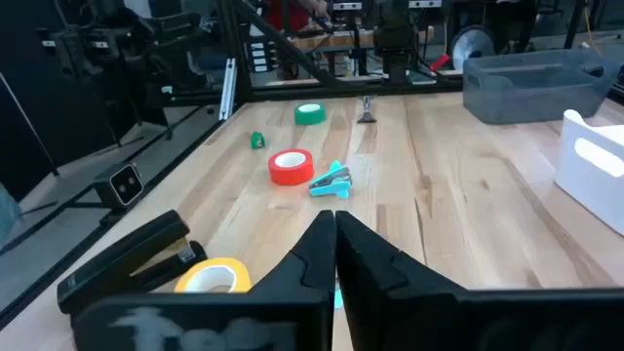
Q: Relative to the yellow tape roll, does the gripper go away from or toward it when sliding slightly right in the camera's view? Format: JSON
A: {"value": "away from"}
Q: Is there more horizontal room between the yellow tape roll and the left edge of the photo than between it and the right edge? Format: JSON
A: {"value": "no"}
